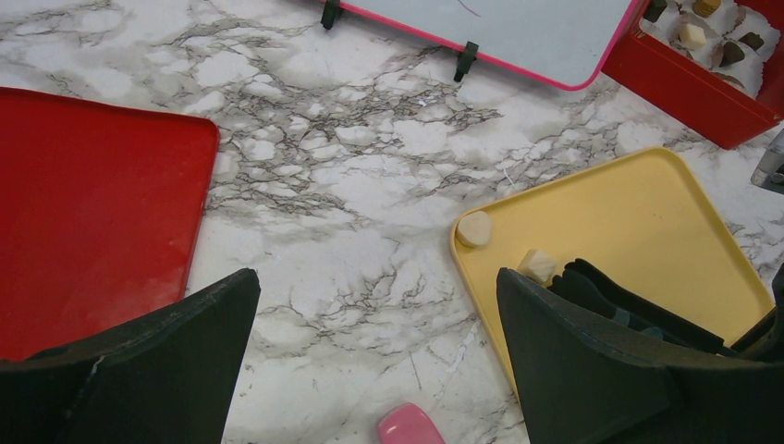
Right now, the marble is 266 millimeters from the gripper tips.
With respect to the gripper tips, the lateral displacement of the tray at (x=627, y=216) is 256 millimeters right.
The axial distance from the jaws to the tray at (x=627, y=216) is 198 millimeters.
